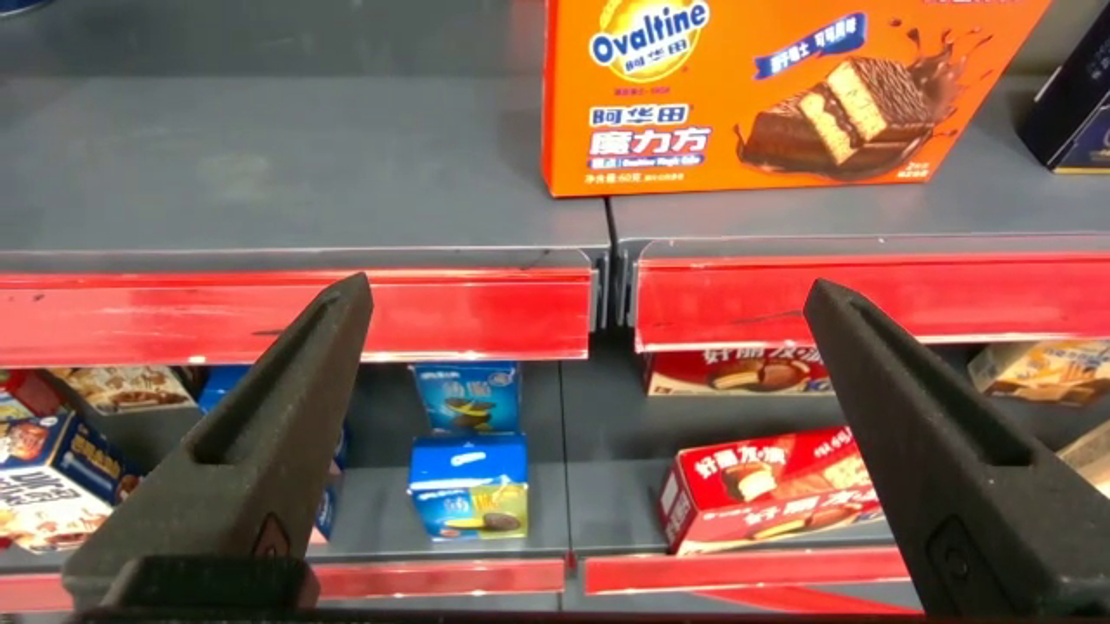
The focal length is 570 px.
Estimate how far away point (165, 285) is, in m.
0.223
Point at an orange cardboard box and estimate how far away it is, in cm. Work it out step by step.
Pixel: (763, 87)
Endpoints: (545, 98), (984, 98)
Span in pixels = 984 - 545 = 439 px
Actual span ≈ 17.5 cm
Distance = focal length × actual span / span in pixels = 570 × 17.5 / 439 = 22.7 cm
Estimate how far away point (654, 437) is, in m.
0.610
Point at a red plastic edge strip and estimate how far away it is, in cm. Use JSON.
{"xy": [469, 312], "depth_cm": 23.5}
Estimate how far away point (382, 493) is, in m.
0.565
